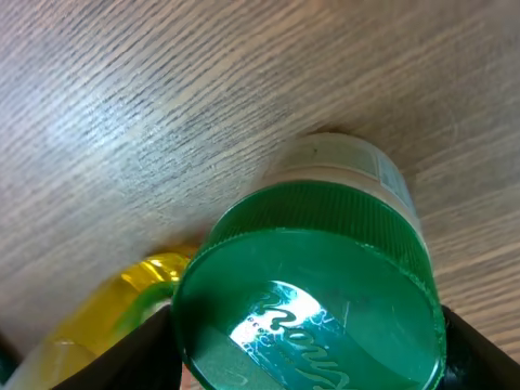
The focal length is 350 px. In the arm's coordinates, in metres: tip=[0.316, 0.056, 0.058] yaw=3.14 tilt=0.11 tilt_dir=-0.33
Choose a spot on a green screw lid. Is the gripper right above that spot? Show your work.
Green screw lid: at (307, 286)
Going straight down, the gripper lands at: (307, 323)
Error right in the image: about 0.002 m
Error up in the image: about 0.021 m
Image right, in the arm's axes = (cos(yaw), sin(yaw)) = (cos(3.14), sin(3.14)) = (-1.000, 0.002)
Image up, in the arm's axes = (-sin(yaw), cos(yaw)) = (-0.002, -1.000)
Move = error right * image right + error up * image up = 0.002 * (-1.000, 0.002) + 0.021 * (-0.002, -1.000) = (-0.002, -0.021) m
Goal = tip + move = (0.316, 0.056) + (-0.002, -0.021) = (0.314, 0.035) m
Length of the move = sqrt((-0.002)^2 + (-0.021)^2) = 0.021 m
Lined up (within 0.02 m)? 0.021 >= 0.02, so no
